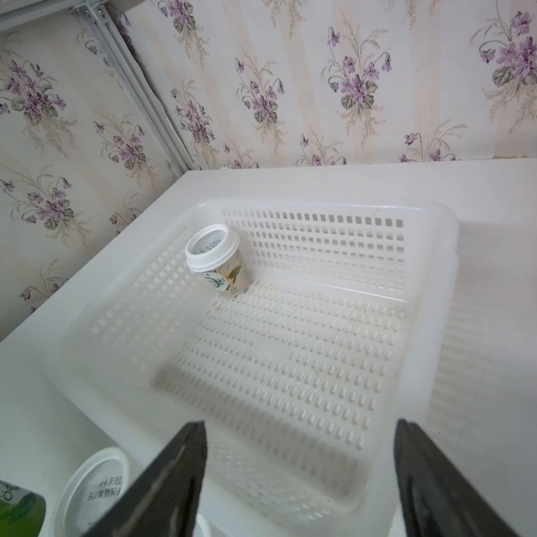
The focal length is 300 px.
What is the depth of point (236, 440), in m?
0.292
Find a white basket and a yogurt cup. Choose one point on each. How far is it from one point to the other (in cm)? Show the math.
White basket: pixel (299, 364), depth ≈ 32.5 cm
Yogurt cup: pixel (212, 254), depth ≈ 37.6 cm
Gap across the image ≈ 15.5 cm
Depth gap = 37.6 - 32.5 = 5.1 cm
Straight-line distance = sqrt(gap across the image^2 + depth gap^2) = sqrt(15.5^2 + 5.1^2) = 16.3 cm
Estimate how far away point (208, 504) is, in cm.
16.3
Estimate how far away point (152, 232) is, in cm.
66.4
